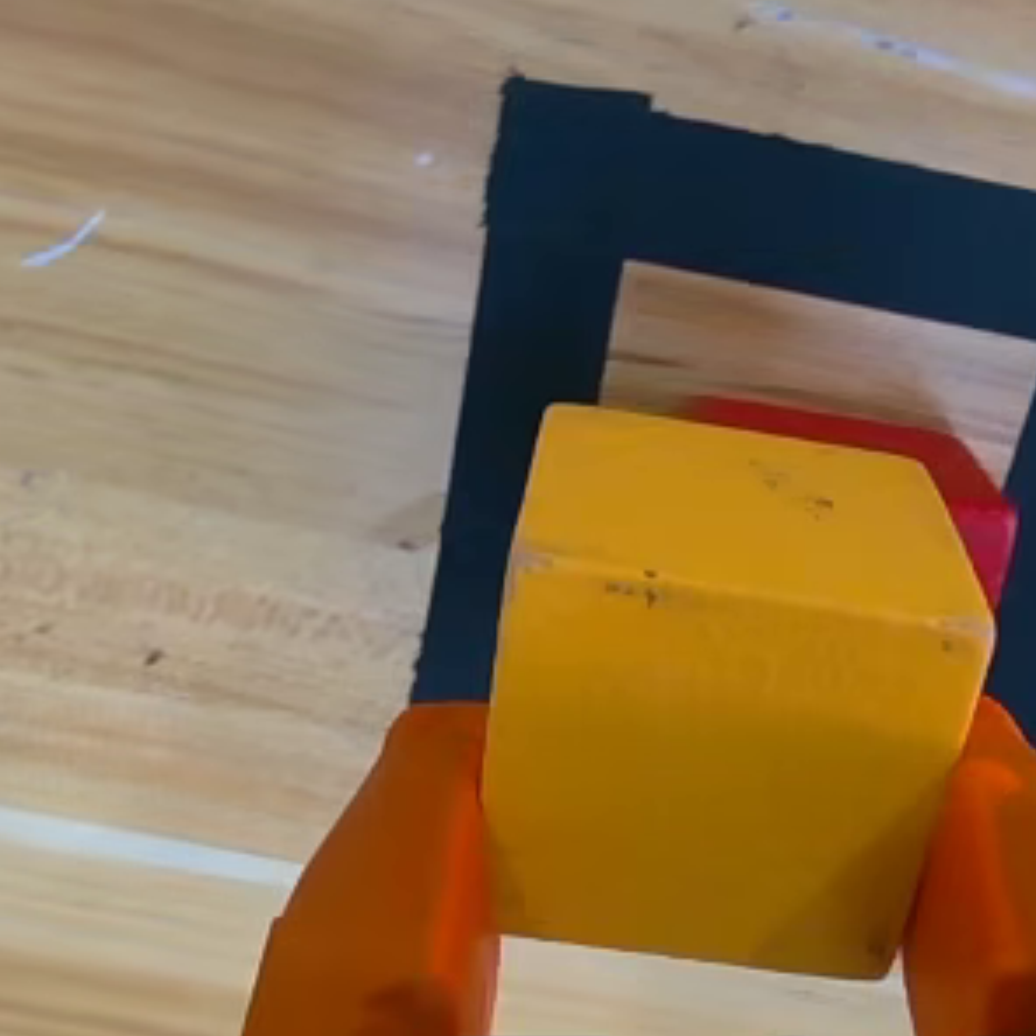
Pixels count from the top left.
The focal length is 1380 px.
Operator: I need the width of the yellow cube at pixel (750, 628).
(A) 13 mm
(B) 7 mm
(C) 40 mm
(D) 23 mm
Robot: (C) 40 mm
